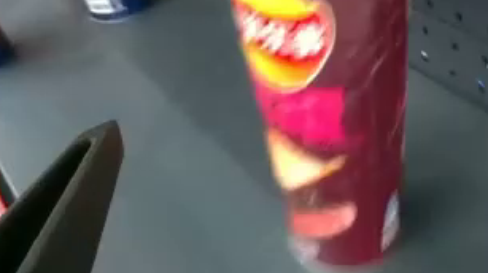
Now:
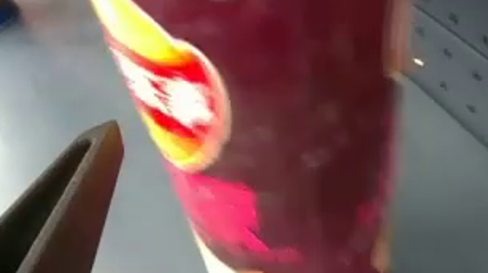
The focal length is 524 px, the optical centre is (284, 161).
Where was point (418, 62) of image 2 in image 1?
hidden
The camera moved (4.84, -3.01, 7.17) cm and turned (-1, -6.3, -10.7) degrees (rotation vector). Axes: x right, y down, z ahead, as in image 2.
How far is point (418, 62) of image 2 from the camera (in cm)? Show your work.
In image 1: hidden, so can't triangulate
Estimated depth ≈ 35.2 cm
